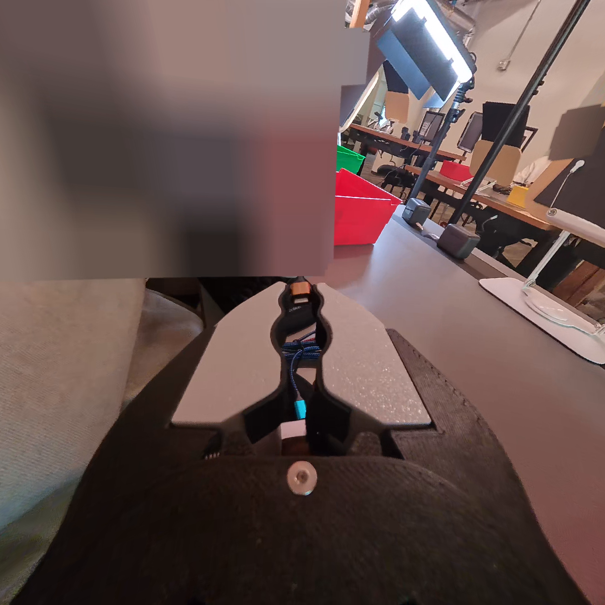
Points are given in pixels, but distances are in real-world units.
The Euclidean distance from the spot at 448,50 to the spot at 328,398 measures 39.8 inches.
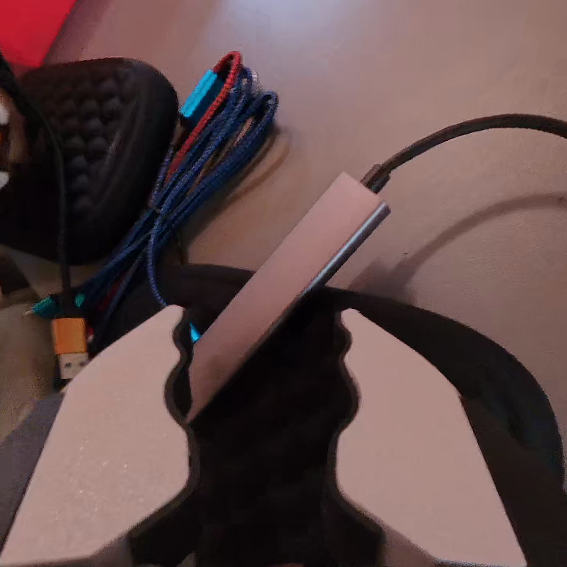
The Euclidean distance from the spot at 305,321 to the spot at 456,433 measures 3.1 inches.
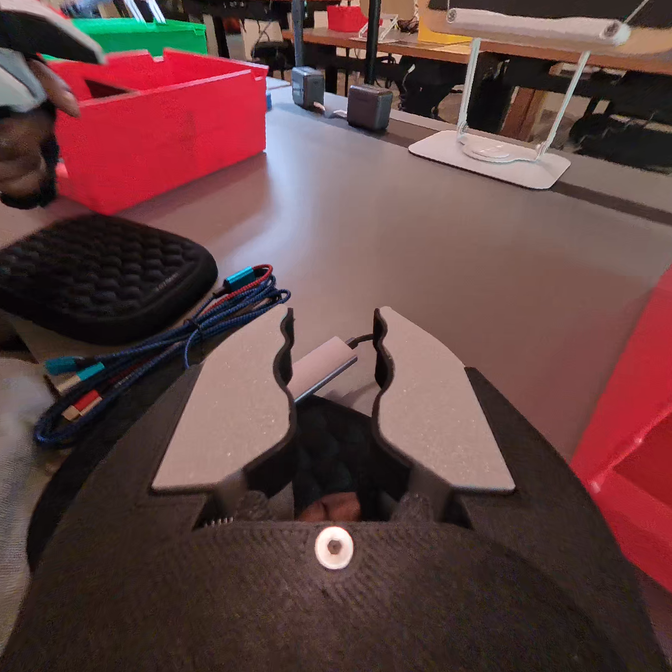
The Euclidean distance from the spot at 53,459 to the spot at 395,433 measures 8.0 inches.
